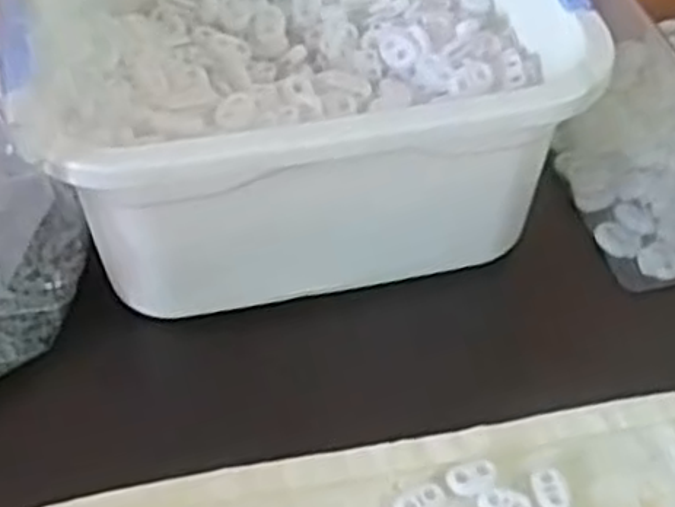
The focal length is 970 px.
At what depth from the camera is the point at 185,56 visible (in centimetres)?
49.5

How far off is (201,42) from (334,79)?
83 mm

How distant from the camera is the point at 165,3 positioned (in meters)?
0.52

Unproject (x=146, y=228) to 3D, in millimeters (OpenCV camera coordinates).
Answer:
(-81, -10, 416)

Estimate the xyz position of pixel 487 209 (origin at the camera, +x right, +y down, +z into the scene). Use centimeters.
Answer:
(7.0, -2.0, 45.5)

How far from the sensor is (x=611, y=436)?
42.4cm

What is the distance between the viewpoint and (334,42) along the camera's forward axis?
1.632 feet

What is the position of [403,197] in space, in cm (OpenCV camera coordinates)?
(3.0, -2.4, 43.9)

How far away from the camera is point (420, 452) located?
1.374ft

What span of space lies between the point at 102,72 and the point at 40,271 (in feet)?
0.32

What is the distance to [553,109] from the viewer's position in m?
0.41

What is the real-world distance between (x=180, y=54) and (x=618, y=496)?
296 millimetres

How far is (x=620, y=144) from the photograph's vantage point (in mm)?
540

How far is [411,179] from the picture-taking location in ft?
1.42

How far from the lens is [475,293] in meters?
0.53

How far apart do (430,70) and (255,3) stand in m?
0.11
